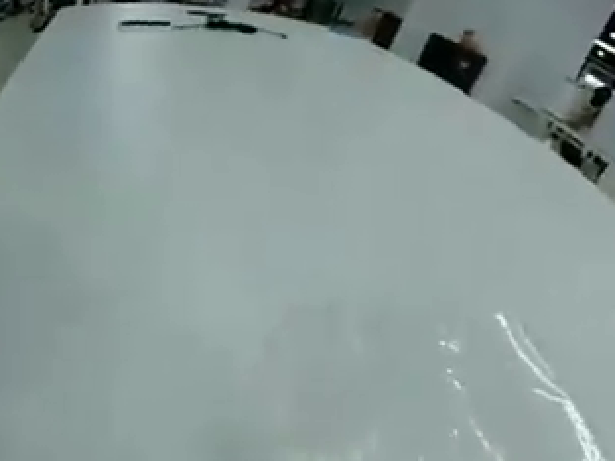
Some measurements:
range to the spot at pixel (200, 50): 72.2 cm
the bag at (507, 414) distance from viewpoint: 20.6 cm
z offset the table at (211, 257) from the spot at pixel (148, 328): 5.6 cm
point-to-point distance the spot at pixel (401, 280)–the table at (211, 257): 13.0 cm
